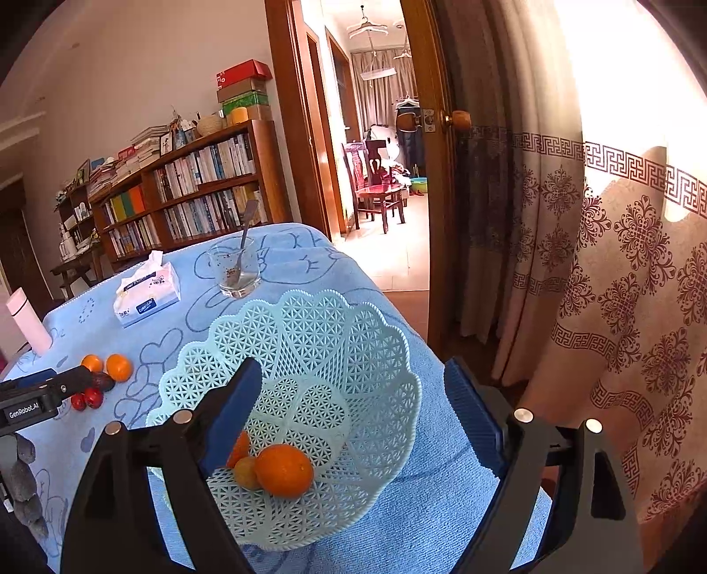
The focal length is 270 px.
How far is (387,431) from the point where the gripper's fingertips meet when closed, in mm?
63

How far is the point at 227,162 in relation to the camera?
3.759 feet

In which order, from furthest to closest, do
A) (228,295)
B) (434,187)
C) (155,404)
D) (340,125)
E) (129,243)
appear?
(340,125), (129,243), (434,187), (228,295), (155,404)

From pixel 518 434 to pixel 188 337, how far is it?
36.0cm

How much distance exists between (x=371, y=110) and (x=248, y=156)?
4.039m

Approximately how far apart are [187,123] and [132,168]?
1.579 feet

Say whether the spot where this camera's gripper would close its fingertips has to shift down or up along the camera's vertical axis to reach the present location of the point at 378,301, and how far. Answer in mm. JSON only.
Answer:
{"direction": "up", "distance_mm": 24}

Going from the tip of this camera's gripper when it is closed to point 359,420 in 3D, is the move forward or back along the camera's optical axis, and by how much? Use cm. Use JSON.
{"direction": "forward", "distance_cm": 5.8}

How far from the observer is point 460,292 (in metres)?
1.054

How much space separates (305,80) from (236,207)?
0.772 m

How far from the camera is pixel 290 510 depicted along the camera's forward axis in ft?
0.415

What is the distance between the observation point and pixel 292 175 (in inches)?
51.48

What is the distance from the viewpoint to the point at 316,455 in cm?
17.2

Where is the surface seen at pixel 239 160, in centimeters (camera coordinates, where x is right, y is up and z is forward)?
(-53.6, 62.3, 113.6)

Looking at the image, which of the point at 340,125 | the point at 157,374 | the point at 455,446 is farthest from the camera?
the point at 340,125

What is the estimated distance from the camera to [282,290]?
37.1cm

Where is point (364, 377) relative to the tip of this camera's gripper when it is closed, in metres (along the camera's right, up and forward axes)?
(0.010, -0.033, 0.077)

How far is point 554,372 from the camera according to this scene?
0.512 m

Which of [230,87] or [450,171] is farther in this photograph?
[230,87]

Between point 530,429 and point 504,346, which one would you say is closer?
point 530,429

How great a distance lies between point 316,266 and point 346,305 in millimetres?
186

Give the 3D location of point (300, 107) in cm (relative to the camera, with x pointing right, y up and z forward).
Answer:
(-24.8, 90.5, 111.3)

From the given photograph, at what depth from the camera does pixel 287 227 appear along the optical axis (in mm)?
548

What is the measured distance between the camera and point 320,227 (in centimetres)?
145.5

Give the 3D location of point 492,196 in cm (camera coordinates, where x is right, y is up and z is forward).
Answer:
(48.7, 31.6, 79.8)

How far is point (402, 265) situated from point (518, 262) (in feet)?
4.480

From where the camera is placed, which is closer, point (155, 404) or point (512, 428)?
point (512, 428)
